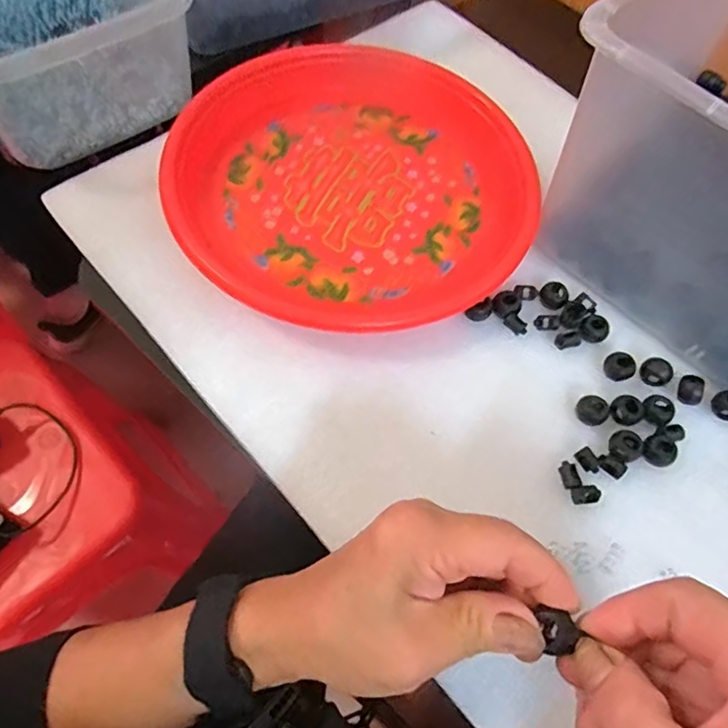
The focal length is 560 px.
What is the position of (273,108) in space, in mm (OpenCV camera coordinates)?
(-66, -186, 410)

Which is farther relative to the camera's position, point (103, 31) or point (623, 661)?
point (103, 31)

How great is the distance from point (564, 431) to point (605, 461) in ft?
0.089

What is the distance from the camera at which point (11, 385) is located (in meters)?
0.618

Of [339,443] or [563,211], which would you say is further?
[563,211]

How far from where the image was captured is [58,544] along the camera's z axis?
1.787ft

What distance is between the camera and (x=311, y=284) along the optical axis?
0.354 m

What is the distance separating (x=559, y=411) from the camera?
1.082ft

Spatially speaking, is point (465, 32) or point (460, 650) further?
point (465, 32)

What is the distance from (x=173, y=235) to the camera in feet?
1.155

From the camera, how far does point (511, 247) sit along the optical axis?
0.349 meters

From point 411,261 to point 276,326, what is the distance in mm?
99

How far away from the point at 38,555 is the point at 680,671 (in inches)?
21.45

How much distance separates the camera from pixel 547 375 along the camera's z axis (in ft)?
1.113

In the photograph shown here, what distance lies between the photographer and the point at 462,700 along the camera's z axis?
26.1 centimetres

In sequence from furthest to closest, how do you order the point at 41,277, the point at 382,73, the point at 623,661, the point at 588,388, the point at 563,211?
the point at 41,277 → the point at 382,73 → the point at 563,211 → the point at 588,388 → the point at 623,661

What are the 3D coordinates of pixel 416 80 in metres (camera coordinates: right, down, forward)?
(0.041, -0.218, 0.433)

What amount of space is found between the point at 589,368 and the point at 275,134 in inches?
10.63

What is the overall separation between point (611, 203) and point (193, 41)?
13.29 inches

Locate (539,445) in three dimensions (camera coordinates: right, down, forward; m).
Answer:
(0.100, 0.046, 0.321)

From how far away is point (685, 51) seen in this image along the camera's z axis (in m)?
0.445

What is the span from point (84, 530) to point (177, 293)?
0.338m

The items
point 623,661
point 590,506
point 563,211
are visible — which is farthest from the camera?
point 563,211
